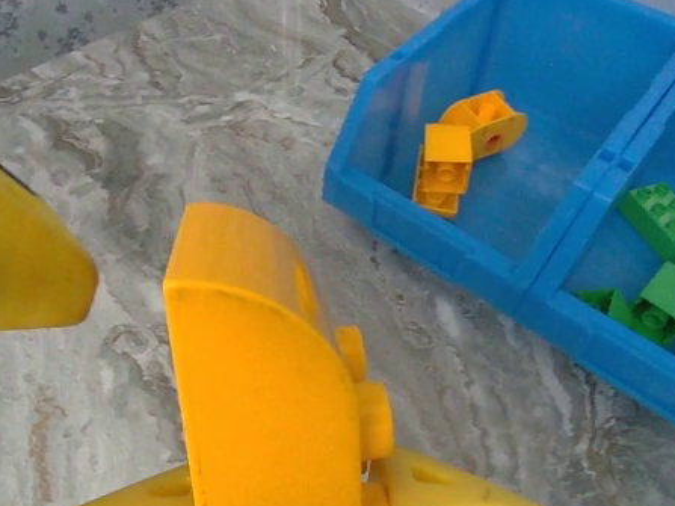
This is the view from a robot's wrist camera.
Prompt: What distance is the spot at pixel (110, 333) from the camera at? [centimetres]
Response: 37.4

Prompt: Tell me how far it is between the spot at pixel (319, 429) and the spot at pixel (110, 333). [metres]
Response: 0.344

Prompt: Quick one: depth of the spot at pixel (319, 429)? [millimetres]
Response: 64

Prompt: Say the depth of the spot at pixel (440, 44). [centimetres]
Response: 42.2

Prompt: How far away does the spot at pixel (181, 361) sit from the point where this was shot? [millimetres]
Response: 59

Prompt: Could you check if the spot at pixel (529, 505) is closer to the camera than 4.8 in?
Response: yep

